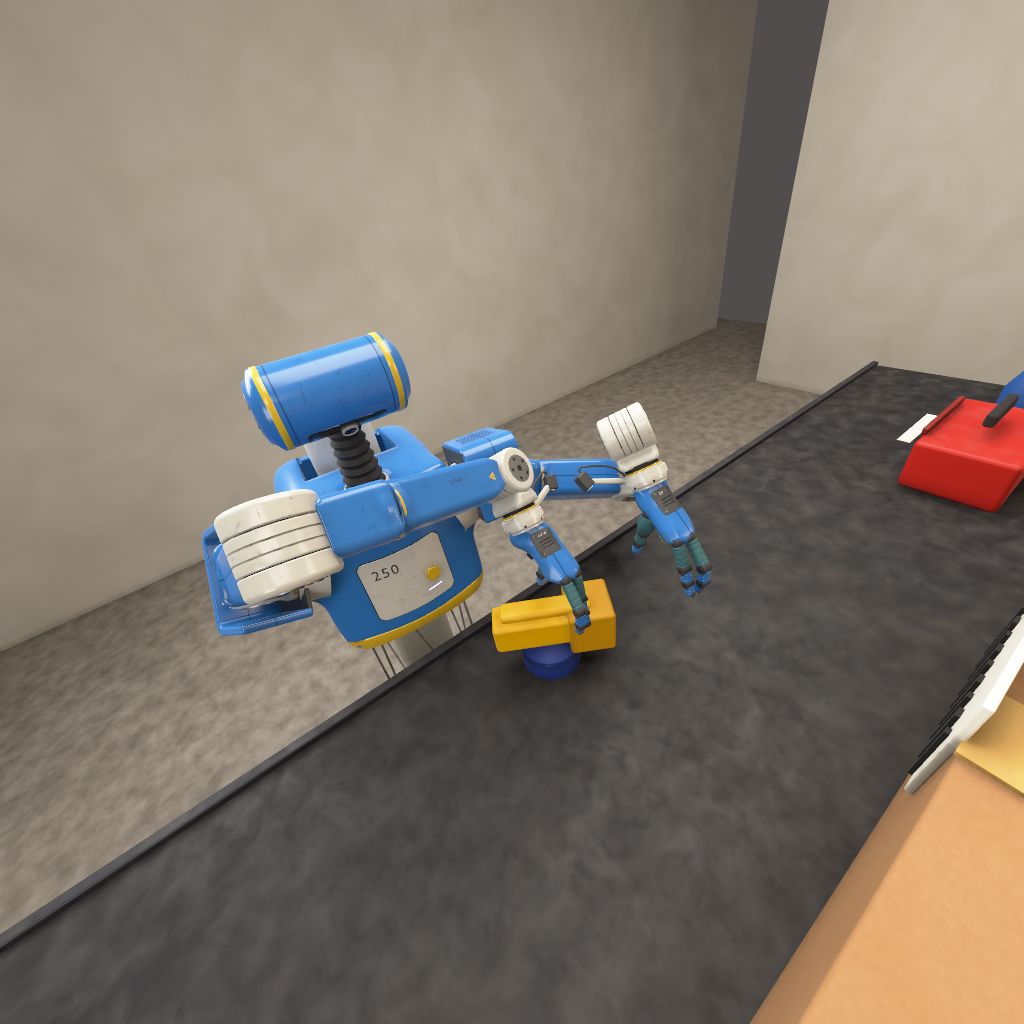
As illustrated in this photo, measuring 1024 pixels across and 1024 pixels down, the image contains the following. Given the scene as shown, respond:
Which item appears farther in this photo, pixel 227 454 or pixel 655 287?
pixel 655 287

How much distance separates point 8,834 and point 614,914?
2.277m

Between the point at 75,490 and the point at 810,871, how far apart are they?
3.143 meters

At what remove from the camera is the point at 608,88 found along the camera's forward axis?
2960 mm

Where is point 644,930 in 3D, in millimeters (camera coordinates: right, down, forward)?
(157, 497, 518)

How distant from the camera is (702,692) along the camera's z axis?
735 millimetres

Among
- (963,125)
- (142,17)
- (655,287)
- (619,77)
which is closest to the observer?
(142,17)

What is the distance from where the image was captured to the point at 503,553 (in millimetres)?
2359

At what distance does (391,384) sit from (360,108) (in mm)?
2582

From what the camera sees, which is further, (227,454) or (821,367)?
(821,367)

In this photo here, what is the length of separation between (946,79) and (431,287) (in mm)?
2826

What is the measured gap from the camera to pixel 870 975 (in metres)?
0.292

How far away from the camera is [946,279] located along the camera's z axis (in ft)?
8.035

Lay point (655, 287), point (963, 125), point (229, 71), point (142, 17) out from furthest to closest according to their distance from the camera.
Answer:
1. point (655, 287)
2. point (963, 125)
3. point (229, 71)
4. point (142, 17)

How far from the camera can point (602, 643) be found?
2.504 feet

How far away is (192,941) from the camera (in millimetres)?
572

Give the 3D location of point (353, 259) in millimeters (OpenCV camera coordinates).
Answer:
(-912, -1454, 2510)

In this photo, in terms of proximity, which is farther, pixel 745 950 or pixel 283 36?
pixel 283 36

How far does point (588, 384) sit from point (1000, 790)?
3933 millimetres

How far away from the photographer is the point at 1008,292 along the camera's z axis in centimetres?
228.9

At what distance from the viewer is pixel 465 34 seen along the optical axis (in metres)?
2.372

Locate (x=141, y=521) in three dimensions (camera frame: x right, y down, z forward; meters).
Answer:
(-2.078, 0.053, 2.445)

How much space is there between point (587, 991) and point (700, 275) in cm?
507.4
